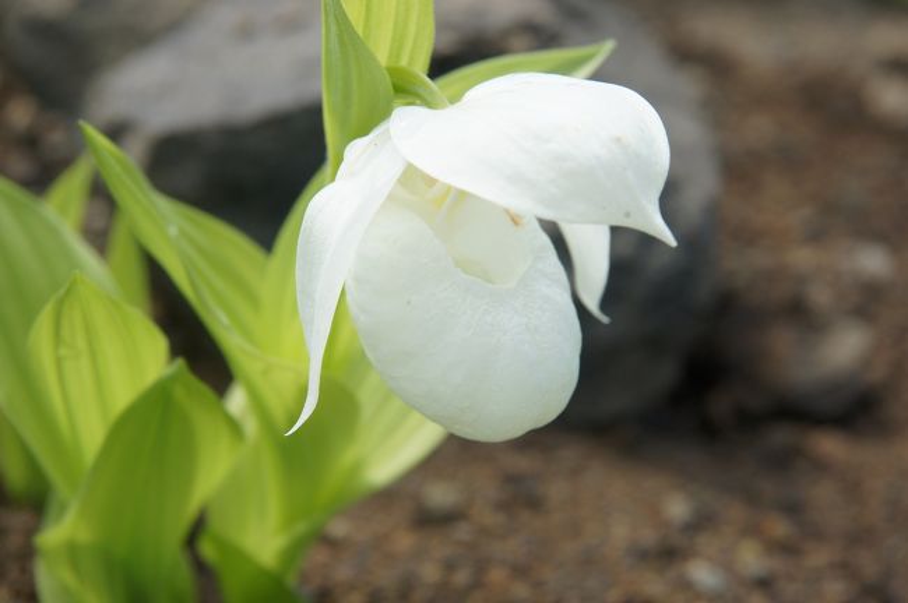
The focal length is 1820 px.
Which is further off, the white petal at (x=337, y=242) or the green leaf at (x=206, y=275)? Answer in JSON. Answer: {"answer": "green leaf"}
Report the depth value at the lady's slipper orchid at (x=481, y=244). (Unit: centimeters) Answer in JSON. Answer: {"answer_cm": 39.6}
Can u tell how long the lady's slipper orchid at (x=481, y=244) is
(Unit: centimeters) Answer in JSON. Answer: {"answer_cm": 9.7}
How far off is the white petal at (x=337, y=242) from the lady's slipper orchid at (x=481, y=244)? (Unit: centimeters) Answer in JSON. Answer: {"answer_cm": 3.7}
